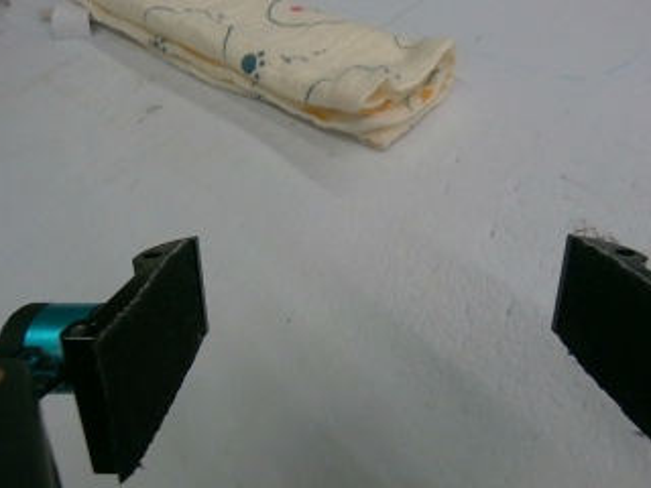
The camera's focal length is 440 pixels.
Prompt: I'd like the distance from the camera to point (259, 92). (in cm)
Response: Roughly 22.4 cm

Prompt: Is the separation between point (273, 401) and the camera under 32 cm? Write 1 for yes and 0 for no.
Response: 1

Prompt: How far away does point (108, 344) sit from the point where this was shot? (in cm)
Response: Roughly 6.6 cm

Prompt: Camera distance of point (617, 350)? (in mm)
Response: Roughly 80 mm

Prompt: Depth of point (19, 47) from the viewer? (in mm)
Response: Roughly 310 mm

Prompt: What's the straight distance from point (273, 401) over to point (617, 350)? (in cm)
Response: Roughly 9.5 cm

